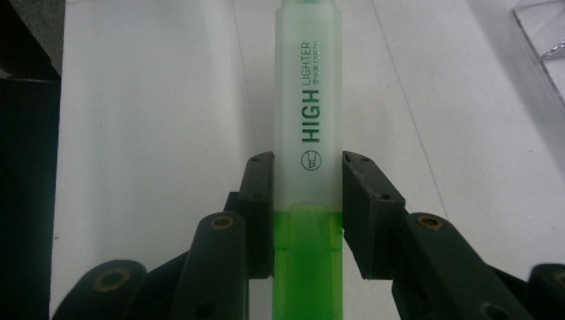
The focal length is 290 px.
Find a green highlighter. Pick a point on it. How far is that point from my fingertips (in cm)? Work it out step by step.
Where the fingertips would meet: at (304, 176), depth ~ 11.2 cm
Green highlighter: at (307, 288), depth ~ 7.7 cm
Forward = object depth - fingertip depth = 7.7 - 11.2 = -3.5 cm
Right of the fingertips ~ -0.2 cm
Down from the fingertips ~ 2.8 cm
Distance = sqrt(forward**2 + right**2 + down**2) = sqrt((-3.5)**2 + (-0.2)**2 + 2.8**2) = 4.5 cm
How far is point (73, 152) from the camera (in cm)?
15.6
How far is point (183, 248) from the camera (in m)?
0.144
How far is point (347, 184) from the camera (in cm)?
8.4
